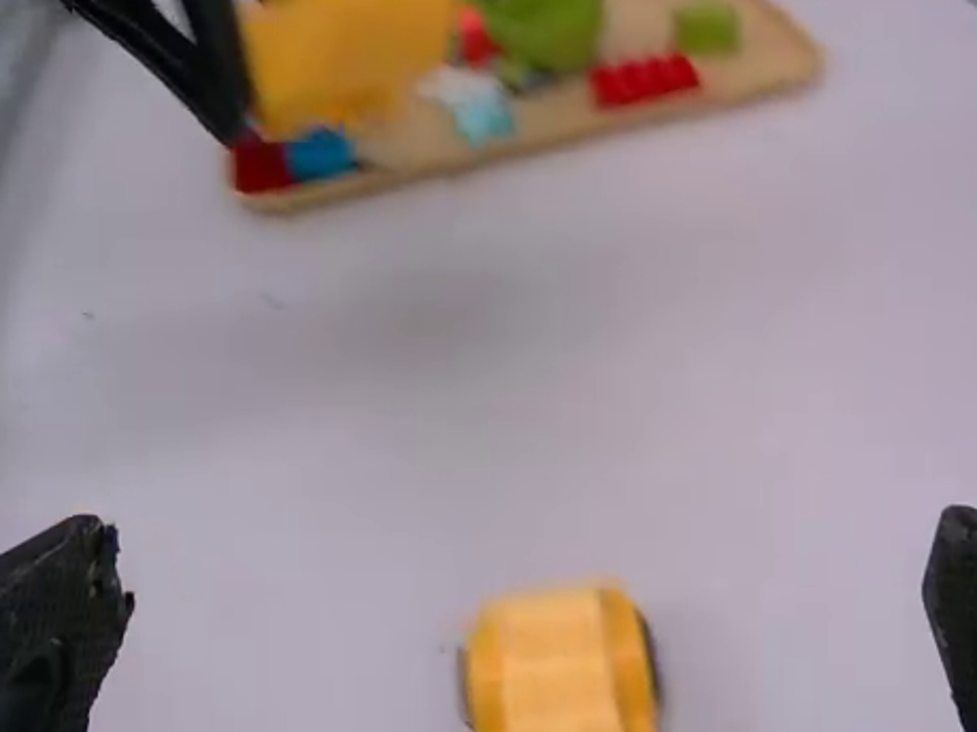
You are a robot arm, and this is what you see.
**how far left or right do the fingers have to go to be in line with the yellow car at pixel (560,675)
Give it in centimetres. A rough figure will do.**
Right 1cm.

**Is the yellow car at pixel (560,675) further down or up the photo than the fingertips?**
Down.

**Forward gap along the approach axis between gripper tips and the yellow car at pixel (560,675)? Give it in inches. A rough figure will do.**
Approx. 4in.

